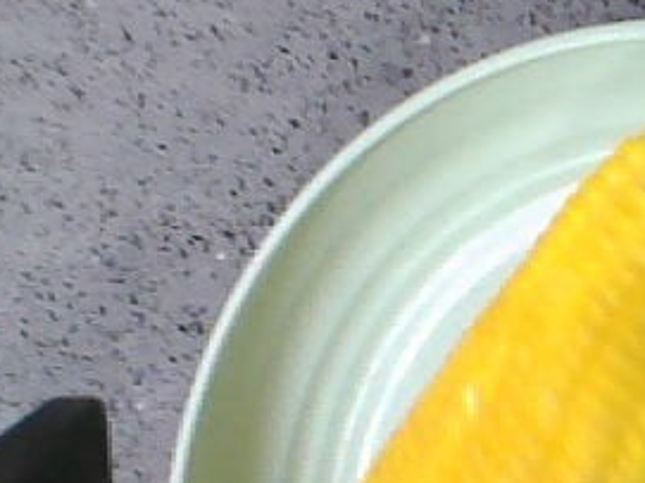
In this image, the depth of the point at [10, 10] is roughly 31.6 cm.
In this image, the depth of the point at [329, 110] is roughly 25.5 cm.
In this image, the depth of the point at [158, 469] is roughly 27.0 cm.
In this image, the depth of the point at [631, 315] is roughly 16.1 cm.
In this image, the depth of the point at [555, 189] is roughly 20.6 cm.
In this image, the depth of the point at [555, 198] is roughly 20.7 cm.
